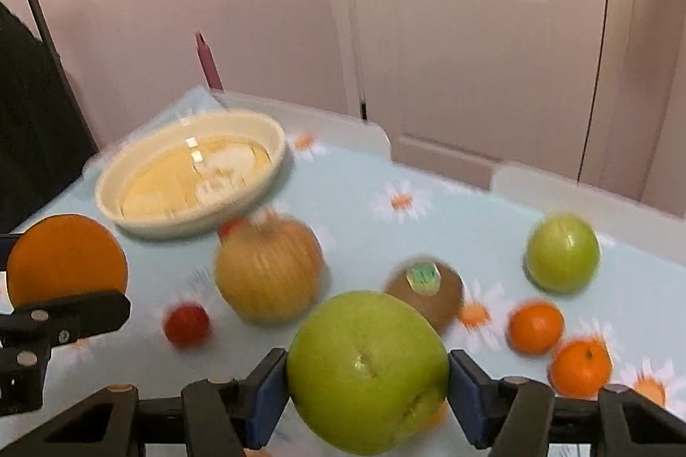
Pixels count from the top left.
Q1. Should a centred tool travel away from or towards the right side of the frame to grab the red cherry tomato at column 188, row 325?
A1. away from

Q2. If a tool sweeps the green apple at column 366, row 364 leftward in the camera image, does the green apple get closer to the orange at column 65, row 255?
A2. yes

Q3. Sorting the red cherry tomato at column 188, row 325 and the orange at column 65, row 255 by pixel row counted from the top, smallest first, which ends up first in the list: the red cherry tomato at column 188, row 325 or the orange at column 65, row 255?
A3. the orange

Q4. Someone named the side of the red cherry tomato at column 188, row 325 that the green apple is on and got it wrong. Which side did they name, right or left?
A4. left

Q5. Suppose a sound pulse were emitted from the camera. Which would it hit sooner, the green apple or the red cherry tomato at column 188, row 325?
A5. the green apple

Q6. If something moved straight from the lens to each object at the same pace, which trip, to the red cherry tomato at column 188, row 325 or the orange at column 65, row 255, would be slower?
A6. the red cherry tomato

